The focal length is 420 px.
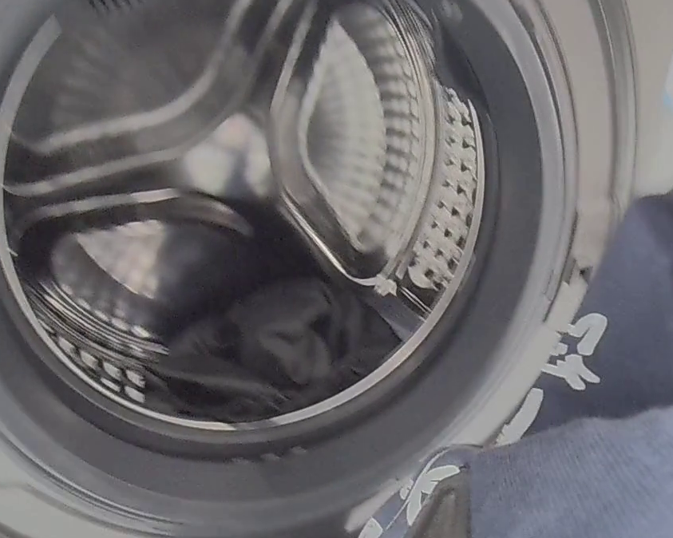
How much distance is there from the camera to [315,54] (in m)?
0.419

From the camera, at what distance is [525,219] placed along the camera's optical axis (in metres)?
0.237

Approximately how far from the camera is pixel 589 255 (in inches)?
10.09

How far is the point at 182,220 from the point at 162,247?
35mm

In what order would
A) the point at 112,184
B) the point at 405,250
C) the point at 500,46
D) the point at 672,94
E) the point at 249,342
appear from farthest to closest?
the point at 405,250 > the point at 112,184 > the point at 249,342 > the point at 672,94 > the point at 500,46

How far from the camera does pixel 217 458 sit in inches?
10.54

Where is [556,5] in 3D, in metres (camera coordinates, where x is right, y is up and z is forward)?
(0.107, 0.142, 0.173)

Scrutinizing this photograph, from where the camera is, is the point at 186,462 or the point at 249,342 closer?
the point at 186,462

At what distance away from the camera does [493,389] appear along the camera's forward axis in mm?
261

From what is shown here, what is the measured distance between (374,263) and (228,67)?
29.3 centimetres

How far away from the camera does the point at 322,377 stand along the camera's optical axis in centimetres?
34.0

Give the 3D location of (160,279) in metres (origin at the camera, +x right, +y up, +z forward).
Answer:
(-0.191, -0.012, 0.454)

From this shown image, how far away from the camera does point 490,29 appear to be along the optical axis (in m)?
0.166

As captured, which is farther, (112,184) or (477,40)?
(112,184)

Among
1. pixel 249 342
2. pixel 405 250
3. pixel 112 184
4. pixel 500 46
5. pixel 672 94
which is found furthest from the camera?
pixel 405 250

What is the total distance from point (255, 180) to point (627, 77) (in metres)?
0.361

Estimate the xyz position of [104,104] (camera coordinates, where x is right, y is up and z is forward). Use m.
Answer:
(-0.230, 0.151, 0.380)

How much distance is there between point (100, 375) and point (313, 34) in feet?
1.198

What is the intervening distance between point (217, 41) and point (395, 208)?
28.4 cm

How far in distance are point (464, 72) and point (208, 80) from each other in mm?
272

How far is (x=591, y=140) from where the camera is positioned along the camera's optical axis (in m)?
0.217

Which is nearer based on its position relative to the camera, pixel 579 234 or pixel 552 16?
pixel 552 16

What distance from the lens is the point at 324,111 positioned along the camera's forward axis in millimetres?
445
